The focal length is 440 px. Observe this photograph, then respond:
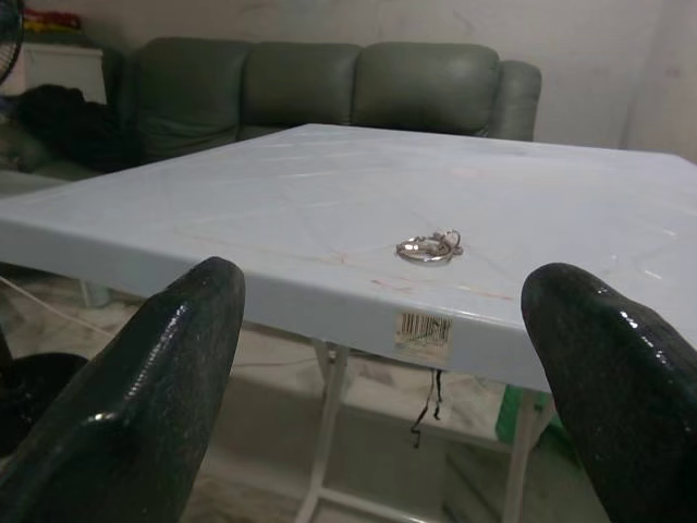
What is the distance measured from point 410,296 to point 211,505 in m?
0.80

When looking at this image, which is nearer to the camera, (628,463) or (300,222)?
(628,463)

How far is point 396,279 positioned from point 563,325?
0.630ft

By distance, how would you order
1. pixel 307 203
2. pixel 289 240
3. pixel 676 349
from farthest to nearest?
1. pixel 307 203
2. pixel 289 240
3. pixel 676 349

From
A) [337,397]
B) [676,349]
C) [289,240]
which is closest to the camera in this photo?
[676,349]

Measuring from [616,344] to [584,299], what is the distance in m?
0.01

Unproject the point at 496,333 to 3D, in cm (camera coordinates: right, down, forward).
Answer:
(8.1, 4.0, 23.6)

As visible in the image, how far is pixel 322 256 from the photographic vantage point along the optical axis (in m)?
0.30

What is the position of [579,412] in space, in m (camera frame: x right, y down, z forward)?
(0.042, 0.028, 0.078)

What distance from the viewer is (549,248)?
0.33m

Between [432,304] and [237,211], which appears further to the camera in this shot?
[237,211]

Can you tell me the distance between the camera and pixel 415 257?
1.009 feet

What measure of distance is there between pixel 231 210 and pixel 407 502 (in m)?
0.74

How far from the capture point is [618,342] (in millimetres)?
69

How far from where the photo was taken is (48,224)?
0.33 m

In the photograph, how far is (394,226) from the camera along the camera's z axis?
1.205 feet

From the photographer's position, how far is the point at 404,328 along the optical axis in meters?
0.26

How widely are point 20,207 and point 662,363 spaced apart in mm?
429

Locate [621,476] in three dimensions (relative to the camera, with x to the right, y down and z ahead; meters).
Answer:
(0.043, 0.034, 0.067)

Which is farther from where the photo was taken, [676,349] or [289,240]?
[289,240]

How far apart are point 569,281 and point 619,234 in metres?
0.35

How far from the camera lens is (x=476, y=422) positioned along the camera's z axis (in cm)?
106.3

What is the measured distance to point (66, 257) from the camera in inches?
12.78
